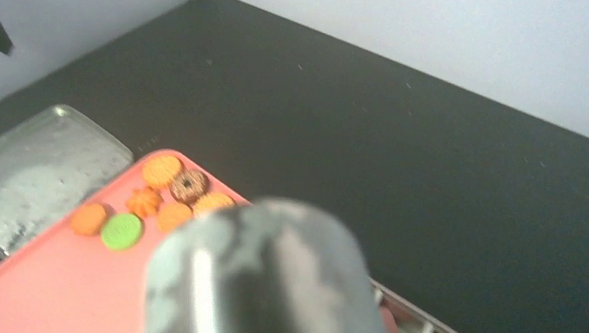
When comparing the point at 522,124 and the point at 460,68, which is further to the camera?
the point at 460,68

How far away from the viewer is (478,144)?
1.622ft

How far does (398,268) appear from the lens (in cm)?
37.7

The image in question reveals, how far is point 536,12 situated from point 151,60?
56.7 cm

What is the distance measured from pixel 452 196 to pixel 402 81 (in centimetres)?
22.2

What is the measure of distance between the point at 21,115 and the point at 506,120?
710 mm

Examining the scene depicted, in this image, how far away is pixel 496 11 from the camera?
0.50 m

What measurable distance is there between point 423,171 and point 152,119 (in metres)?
0.38

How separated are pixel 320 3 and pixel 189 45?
251 mm

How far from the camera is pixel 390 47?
62.7 cm

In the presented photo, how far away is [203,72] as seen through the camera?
0.58 metres

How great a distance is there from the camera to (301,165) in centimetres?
46.0

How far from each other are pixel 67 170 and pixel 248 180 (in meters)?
0.23

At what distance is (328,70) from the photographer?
23.26 inches

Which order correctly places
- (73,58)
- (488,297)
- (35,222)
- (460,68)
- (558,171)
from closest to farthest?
(488,297), (35,222), (558,171), (460,68), (73,58)

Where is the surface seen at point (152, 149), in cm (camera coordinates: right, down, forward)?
(-19.1, -2.3, 46.7)

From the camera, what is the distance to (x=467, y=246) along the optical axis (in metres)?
0.40

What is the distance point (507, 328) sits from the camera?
1.126 feet

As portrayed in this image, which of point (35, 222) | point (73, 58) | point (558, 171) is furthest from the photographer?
point (73, 58)

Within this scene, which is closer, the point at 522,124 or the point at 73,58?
the point at 522,124

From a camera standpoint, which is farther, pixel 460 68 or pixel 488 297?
pixel 460 68

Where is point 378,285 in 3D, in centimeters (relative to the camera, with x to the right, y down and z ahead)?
(7.2, 10.3, 31.3)

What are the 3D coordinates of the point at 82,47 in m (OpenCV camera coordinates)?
(-0.408, -0.230, 0.657)
